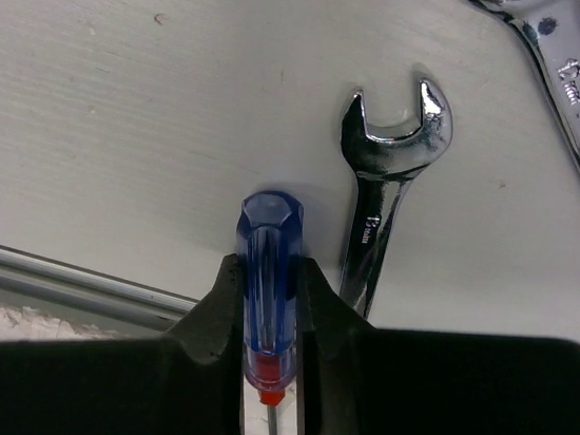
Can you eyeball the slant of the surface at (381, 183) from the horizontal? 5 deg
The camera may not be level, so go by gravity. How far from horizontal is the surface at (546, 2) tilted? 4 deg
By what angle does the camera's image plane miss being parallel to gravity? 48 deg
